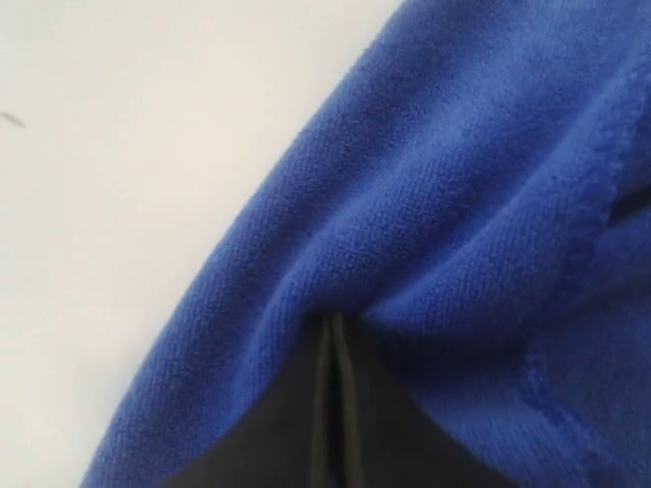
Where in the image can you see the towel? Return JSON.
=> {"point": [458, 203]}
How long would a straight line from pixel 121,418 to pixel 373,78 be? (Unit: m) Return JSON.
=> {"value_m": 0.095}
